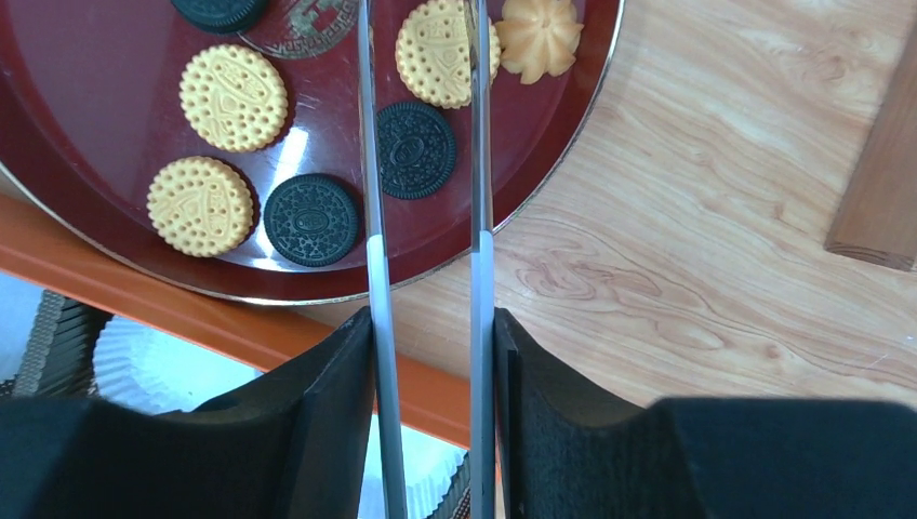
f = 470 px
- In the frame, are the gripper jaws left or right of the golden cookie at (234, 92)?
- Right
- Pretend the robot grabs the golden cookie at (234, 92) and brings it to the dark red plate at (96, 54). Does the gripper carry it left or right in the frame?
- Left
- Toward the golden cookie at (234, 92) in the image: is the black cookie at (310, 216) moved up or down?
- Up
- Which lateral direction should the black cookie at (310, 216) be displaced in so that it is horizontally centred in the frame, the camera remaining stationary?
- Right
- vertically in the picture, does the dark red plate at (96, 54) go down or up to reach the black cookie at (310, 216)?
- Down
